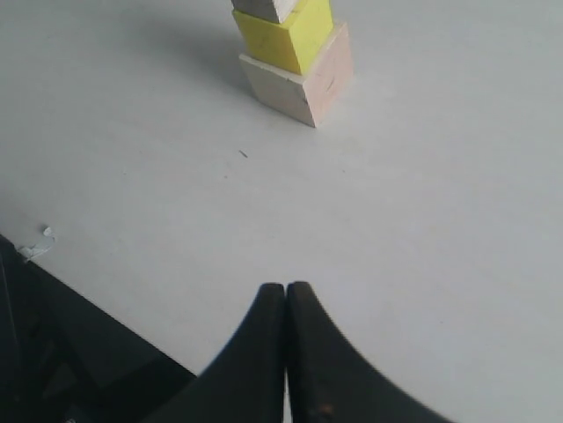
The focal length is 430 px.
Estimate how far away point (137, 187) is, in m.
0.501
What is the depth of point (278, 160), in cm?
46.9
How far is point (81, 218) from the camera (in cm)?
50.3
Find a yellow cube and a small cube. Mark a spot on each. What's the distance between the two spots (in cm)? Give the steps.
Yellow cube: at (290, 44), depth ≈ 37.0 cm
Small cube: at (305, 97), depth ≈ 42.1 cm
Offset in the image plane ≈ 3.7 cm
Depth offset = 42.1 - 37.0 = 5.1 cm
Straight-line distance = √(offset in the image plane² + depth offset²) = √(3.7² + 5.1²) = 6.3 cm
